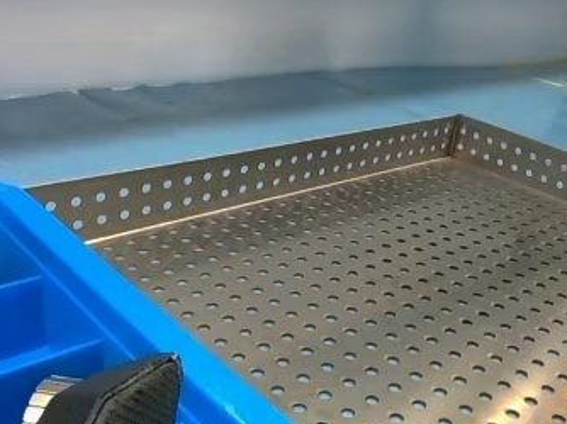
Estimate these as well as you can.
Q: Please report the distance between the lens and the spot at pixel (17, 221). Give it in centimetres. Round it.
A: 30
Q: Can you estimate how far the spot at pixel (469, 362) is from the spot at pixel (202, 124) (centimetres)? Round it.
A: 39
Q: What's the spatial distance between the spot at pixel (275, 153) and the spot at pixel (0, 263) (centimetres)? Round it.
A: 22
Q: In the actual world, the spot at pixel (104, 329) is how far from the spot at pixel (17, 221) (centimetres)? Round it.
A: 9
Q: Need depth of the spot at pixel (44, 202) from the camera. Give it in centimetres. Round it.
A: 39
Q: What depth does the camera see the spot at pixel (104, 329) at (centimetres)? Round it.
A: 25
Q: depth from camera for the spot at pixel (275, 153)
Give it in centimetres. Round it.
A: 48
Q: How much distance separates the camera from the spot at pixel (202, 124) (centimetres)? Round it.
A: 64
